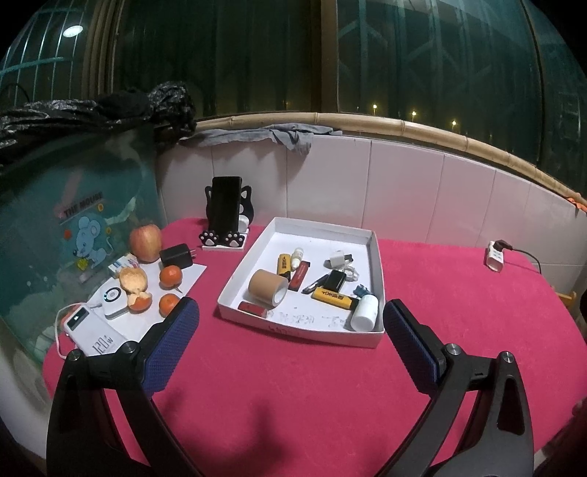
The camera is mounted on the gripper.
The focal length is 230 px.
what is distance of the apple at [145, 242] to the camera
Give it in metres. 0.417 metres
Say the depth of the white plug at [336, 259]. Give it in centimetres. 44.3 centimetres
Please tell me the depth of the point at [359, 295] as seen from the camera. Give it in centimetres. 38.5 centimetres
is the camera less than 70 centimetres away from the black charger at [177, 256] yes
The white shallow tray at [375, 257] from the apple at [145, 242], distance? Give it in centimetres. 49.6 centimetres
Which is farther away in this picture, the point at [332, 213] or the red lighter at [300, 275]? the point at [332, 213]
